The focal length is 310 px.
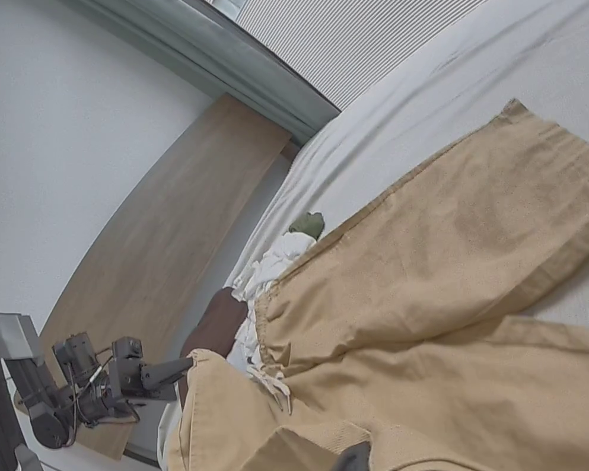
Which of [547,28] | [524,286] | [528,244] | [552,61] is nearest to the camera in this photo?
[524,286]

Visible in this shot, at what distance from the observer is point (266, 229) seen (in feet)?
3.598

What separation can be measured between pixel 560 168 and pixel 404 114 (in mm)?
430

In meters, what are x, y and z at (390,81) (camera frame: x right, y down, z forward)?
(0.285, -0.506, 0.927)

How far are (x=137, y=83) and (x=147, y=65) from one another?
13.2 centimetres

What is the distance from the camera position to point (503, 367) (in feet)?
0.461

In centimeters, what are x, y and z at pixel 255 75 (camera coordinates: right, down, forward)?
(-19.2, -69.6, 132.1)

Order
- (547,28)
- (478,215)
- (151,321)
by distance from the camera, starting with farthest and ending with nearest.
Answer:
(151,321) → (547,28) → (478,215)

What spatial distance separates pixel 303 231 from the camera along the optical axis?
0.595 m

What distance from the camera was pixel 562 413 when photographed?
0.316 feet

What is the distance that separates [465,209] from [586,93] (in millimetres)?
170

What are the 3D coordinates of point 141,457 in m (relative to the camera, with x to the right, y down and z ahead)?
(-0.531, 0.663, 0.810)

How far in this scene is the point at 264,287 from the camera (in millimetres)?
546

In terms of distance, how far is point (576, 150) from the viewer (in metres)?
0.174

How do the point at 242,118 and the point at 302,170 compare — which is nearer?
the point at 302,170

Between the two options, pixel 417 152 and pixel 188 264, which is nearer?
pixel 417 152

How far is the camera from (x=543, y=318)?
0.447 ft

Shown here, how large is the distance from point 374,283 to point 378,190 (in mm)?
197

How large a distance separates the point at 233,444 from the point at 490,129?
1.387 ft

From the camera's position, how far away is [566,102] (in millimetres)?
215

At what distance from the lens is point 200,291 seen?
3.722 ft

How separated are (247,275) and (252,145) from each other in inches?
35.51
